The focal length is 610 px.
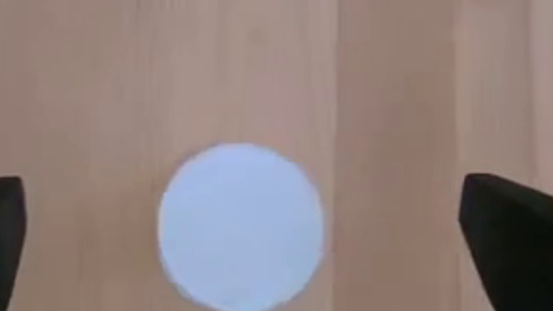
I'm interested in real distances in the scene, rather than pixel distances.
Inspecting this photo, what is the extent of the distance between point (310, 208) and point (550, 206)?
77mm

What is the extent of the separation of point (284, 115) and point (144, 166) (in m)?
0.057

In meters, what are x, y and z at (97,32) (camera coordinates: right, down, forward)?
(-0.069, -0.047, 0.227)

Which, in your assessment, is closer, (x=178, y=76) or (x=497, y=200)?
(x=497, y=200)

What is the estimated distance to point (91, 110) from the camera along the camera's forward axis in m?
0.224

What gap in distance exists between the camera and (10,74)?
219 millimetres

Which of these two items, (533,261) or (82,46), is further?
(82,46)

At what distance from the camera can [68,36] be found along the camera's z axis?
22.5cm

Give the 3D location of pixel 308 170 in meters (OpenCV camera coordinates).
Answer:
(0.011, 0.005, 0.238)

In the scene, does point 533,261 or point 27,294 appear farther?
point 27,294

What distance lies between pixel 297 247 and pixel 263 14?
110 mm

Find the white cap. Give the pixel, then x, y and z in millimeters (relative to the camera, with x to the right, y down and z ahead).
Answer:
(242, 225), at (-9, 18, 164)

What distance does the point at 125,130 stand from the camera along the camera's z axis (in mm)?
226

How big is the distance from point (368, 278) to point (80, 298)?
106mm

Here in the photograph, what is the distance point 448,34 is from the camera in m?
0.255

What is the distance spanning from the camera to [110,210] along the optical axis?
8.73 inches

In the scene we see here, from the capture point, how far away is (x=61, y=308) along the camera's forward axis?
21.5 centimetres

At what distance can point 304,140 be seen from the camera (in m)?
0.239
